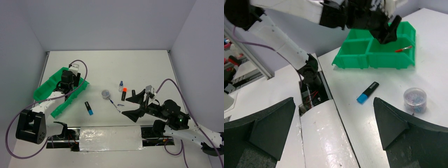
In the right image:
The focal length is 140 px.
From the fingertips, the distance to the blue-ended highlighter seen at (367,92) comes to 0.36 meters.
